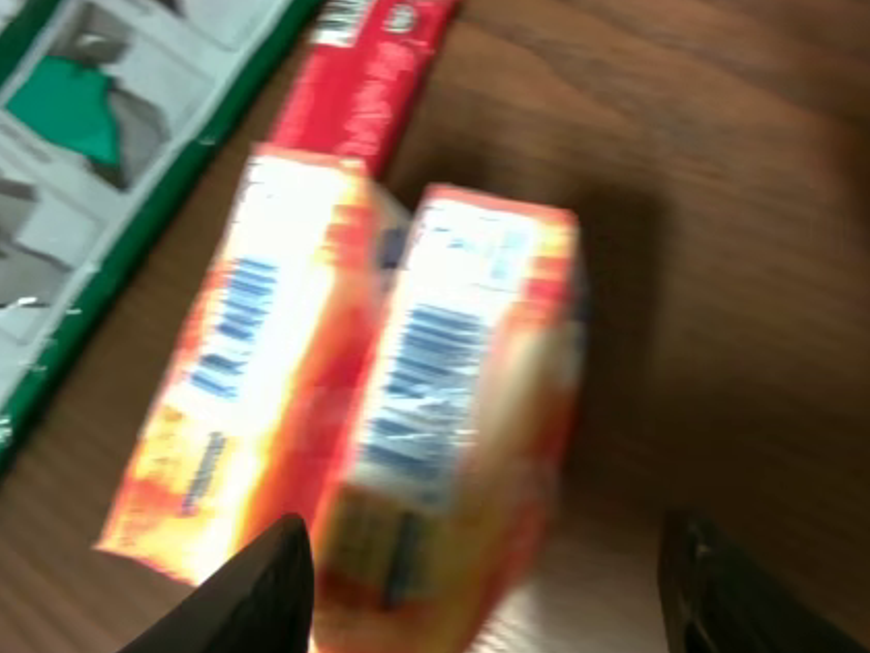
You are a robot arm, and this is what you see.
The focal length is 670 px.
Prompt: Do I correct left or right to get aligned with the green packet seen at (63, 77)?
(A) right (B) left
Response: B

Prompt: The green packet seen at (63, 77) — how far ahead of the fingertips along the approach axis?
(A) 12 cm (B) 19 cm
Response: A

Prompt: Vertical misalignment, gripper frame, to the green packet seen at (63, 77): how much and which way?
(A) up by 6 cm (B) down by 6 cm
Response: A

